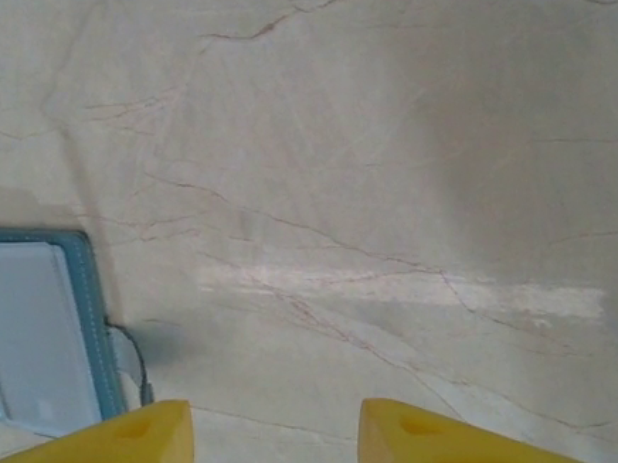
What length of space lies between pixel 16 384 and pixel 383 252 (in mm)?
183

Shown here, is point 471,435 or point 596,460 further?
point 596,460

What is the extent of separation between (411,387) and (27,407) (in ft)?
0.578

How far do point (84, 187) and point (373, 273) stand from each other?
0.370 ft

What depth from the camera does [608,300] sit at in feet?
0.525

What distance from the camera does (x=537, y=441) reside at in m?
0.181

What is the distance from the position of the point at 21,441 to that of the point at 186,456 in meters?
0.233

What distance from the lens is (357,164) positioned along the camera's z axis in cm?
16.9

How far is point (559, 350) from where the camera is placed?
0.555ft

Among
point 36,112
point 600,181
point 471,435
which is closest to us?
point 471,435

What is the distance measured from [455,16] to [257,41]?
5.7cm

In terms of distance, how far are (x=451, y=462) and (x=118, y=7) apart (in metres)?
0.167

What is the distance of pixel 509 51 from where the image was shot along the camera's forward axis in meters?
0.146

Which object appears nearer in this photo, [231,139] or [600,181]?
[600,181]

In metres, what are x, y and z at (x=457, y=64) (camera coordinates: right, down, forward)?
(0.039, -0.045, 0.151)

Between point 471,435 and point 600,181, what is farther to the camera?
point 600,181

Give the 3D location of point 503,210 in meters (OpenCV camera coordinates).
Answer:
(0.054, -0.006, 0.160)

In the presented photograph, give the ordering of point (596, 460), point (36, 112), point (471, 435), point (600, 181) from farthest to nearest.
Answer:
point (36, 112)
point (596, 460)
point (600, 181)
point (471, 435)

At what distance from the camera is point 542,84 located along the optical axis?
14.6cm

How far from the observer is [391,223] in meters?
0.172

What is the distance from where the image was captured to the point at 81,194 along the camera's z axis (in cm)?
20.7

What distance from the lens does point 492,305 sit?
17.1 cm

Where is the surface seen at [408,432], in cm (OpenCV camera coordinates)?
(1.4, 2.8, 7.9)
